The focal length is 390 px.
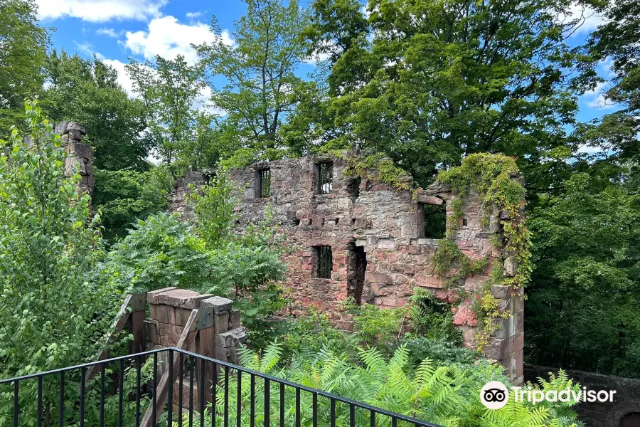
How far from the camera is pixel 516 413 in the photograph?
3.54 m

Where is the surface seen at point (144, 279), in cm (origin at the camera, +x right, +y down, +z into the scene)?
(-283, 106, 623)

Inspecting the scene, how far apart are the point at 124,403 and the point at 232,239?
418 centimetres

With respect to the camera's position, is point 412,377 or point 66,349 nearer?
point 66,349

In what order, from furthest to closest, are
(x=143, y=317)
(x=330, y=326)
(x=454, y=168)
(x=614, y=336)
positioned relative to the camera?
1. (x=614, y=336)
2. (x=330, y=326)
3. (x=454, y=168)
4. (x=143, y=317)

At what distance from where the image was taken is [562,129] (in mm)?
12086

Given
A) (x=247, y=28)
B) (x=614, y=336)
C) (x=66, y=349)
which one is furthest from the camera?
(x=247, y=28)

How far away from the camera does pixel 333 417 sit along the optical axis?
2291mm

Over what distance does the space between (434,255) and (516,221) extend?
1705 millimetres

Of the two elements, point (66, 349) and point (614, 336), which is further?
point (614, 336)

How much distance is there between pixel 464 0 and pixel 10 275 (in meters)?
14.8

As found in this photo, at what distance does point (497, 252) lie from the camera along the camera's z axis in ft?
24.5

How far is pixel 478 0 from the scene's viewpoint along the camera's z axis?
476 inches

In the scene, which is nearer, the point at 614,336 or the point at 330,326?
the point at 330,326

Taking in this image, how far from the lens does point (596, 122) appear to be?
11.3 metres

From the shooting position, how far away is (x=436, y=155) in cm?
1138

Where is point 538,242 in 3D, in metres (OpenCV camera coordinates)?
(5.93, 0.78, 10.48)

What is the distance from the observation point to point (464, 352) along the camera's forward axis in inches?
278

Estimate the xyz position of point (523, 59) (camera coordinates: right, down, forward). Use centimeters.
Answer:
(665, -502, 1260)

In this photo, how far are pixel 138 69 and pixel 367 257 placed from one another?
19.2 metres

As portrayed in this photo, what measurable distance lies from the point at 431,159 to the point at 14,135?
33.2ft

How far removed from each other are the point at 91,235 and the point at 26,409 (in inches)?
76.3

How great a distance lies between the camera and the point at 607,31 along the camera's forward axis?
1208 cm
